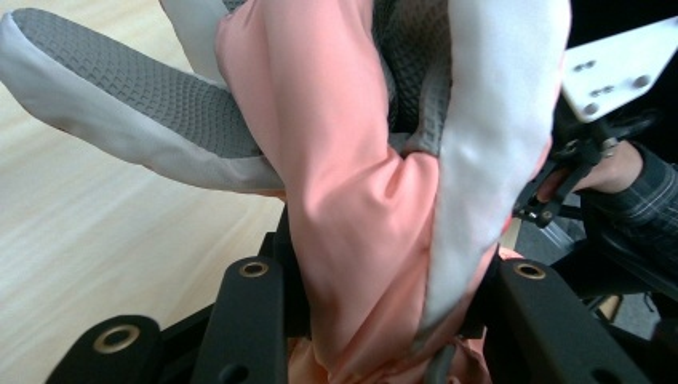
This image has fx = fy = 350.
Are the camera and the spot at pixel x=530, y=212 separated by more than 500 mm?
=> no
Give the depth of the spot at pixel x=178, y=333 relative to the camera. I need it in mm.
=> Its depth is about 65 mm.
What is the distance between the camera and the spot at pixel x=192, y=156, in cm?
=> The spot at pixel x=192, y=156 sits about 8.4 cm away.
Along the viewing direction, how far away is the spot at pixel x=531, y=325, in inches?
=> I'd say 2.3 in.
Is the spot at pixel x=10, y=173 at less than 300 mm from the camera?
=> yes
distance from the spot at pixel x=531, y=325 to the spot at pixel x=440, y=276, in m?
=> Looks like 0.018 m.
